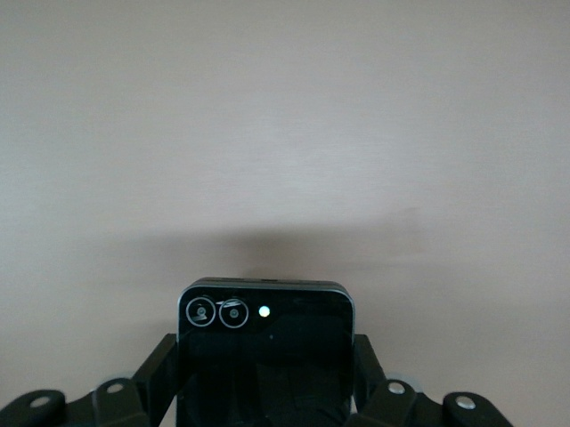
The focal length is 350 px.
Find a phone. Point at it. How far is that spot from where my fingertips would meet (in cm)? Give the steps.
Where the fingertips would meet: pixel (266, 347), depth ≈ 16.4 cm
Phone: pixel (265, 344), depth ≈ 13.4 cm
Ahead = object depth - fingertip depth = 13.4 - 16.4 = -3.0 cm
Right of the fingertips ≈ 0.2 cm
Down from the fingertips ≈ -1.3 cm
Distance = √(ahead² + right² + down²) = √((-3.0)² + 0.2² + (-1.3)²) = 3.3 cm
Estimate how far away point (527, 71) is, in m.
0.213
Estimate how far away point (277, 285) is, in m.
0.135
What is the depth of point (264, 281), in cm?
14.5
